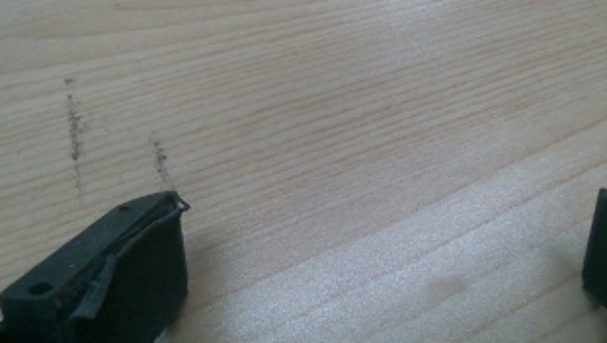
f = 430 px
| distance camera to point x=168, y=84 | 13.0 centimeters |
| point x=373, y=215 distance from lens | 10.5 centimeters |
| distance point x=207, y=240 to point x=168, y=84 | 5.2 centimeters |
| point x=188, y=145 depth | 12.0 centimeters |
